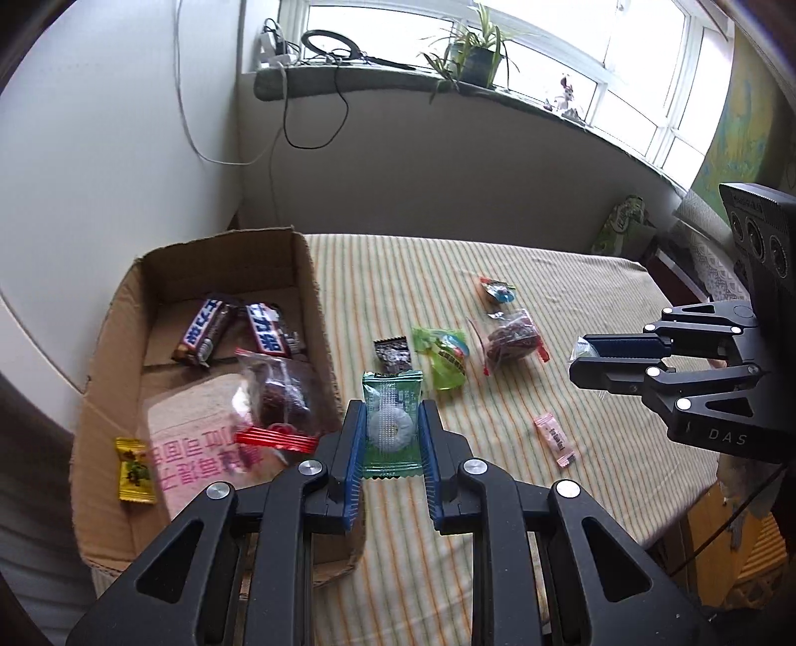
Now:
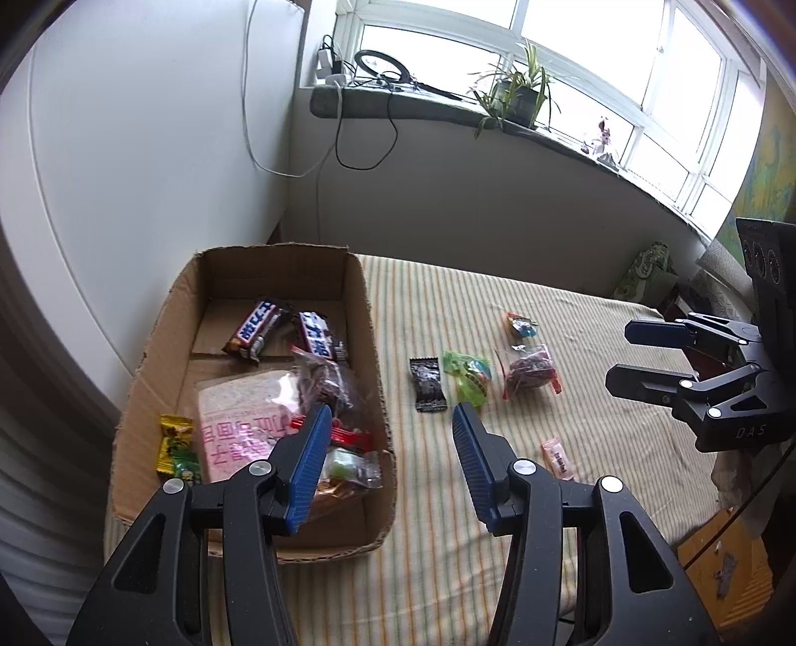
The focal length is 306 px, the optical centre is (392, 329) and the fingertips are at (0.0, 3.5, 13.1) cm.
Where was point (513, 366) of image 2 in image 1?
[492, 337]
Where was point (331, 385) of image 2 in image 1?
[276, 386]
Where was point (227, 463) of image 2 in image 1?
[178, 487]
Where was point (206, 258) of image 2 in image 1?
[148, 262]
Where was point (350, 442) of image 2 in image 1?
[307, 449]
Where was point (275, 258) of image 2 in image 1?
[218, 250]
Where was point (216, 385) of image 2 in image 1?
[163, 400]
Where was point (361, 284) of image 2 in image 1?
[308, 266]
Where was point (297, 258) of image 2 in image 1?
[240, 246]
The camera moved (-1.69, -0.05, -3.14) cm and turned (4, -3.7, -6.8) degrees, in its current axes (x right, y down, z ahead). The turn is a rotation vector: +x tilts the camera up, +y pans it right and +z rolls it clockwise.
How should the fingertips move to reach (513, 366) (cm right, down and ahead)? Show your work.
Match in image 1: (492, 337)
Lens distortion: small
With the camera's turn undone = (492, 337) rotated by (-4, 3.7, 6.8) degrees = (512, 372)
Disparity in y = 372 − 366 = 6 px, too small to triangulate
Estimated depth ≈ 27.6 cm
Right of the camera ≈ 11.6 cm
Down from the camera ≈ 3.5 cm
Offset = (right, down, depth) − fingertips = (11.6, 3.5, 27.6) − (0.0, 3.5, 13.1) = (11.6, 0.0, 14.5) cm
Between the fingers? no
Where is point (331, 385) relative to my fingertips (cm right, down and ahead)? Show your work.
Match in image 1: (276, 386)
Lens distortion: too large to triangulate
Estimated depth ≈ 18.9 cm
Right of the camera = (x − centre x) × depth ÷ focal length = (331 − 392) × 18.9 ÷ 306 = -3.8 cm
Down from the camera = (y − centre y) × depth ÷ focal length = (385 − 329) × 18.9 ÷ 306 = 3.5 cm
Offset = (right, down, depth) − fingertips = (-3.8, 3.5, 18.9) − (0.0, 3.5, 13.1) = (-3.8, 0.0, 5.8) cm
Between the fingers? no
